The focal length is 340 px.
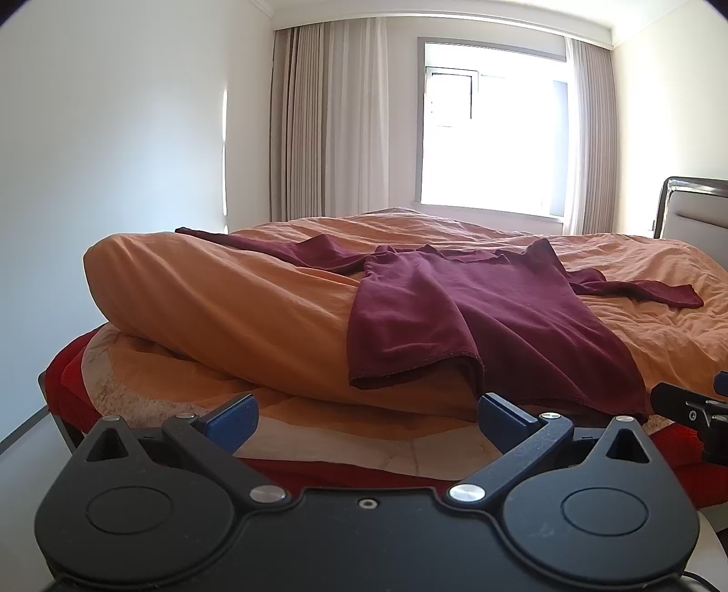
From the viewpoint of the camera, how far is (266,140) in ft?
8.930

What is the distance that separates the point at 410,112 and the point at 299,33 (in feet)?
4.488

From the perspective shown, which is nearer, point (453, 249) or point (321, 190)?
point (453, 249)

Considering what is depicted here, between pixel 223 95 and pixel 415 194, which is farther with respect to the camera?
pixel 415 194

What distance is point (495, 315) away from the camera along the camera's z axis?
39.1cm

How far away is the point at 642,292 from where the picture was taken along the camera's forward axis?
53.8 cm

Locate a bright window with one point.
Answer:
(492, 132)

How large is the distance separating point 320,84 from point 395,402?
10.299 feet

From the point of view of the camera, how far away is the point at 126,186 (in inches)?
53.60

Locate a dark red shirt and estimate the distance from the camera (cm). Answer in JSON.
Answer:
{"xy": [478, 314], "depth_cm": 37.7}

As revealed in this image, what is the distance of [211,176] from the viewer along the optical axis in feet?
6.846

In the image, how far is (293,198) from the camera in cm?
296.4

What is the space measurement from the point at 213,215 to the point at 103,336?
191.6 cm

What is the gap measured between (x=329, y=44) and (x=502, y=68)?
1786 millimetres

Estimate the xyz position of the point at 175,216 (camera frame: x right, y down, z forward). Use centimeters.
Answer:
(-118.1, -60.7, 179.9)

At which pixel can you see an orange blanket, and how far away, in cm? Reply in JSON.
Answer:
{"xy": [237, 310], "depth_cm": 41.2}

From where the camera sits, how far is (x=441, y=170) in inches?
126.47

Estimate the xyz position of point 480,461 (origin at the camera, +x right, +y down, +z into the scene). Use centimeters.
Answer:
(11.0, 14.3, 30.1)

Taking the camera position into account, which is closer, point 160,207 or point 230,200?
point 160,207

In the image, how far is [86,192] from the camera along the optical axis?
3.634 feet
